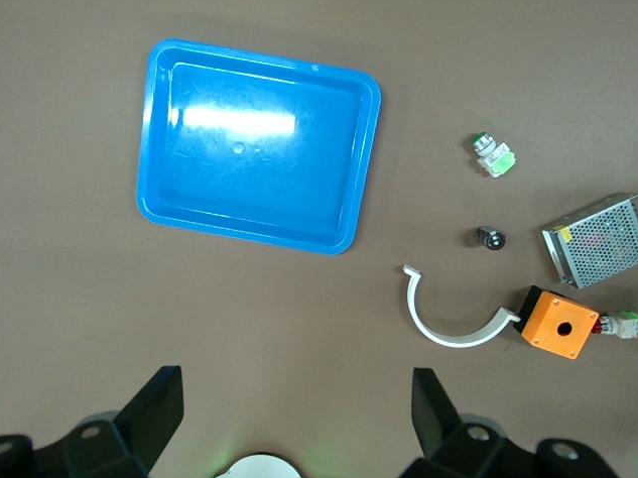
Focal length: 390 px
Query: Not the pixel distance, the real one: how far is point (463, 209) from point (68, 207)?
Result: 62.1 cm
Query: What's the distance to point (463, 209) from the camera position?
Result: 59.5 cm
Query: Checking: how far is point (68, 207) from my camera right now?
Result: 62.0 cm
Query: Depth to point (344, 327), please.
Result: 63.9 cm
